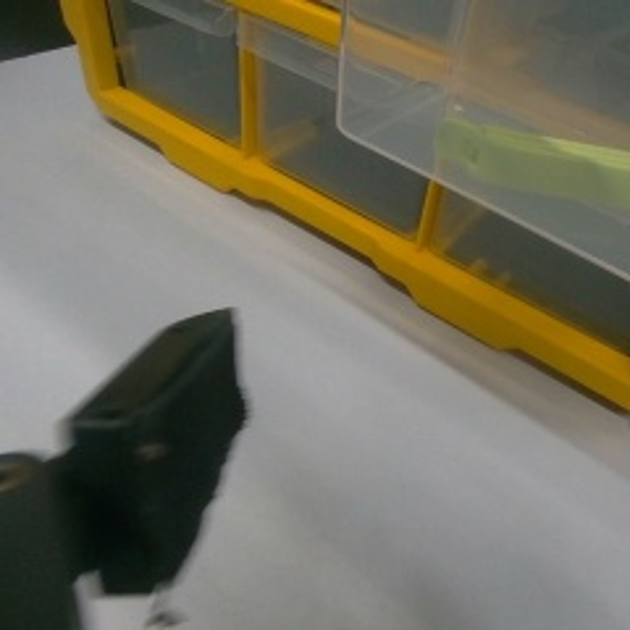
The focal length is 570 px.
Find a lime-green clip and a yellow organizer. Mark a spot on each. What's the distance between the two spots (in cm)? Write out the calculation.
Lime-green clip: at (591, 174), depth ≈ 13.5 cm
Yellow organizer: at (200, 108), depth ≈ 33.5 cm
Offset in the image plane ≈ 18.1 cm
Depth offset = 33.5 − 13.5 = 20.0 cm
Distance = √(offset in the image plane² + depth offset²) = √(18.1² + 20.0²) = 27.0 cm
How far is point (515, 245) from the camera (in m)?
0.257
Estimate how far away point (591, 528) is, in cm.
22.1
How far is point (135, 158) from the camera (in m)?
0.356
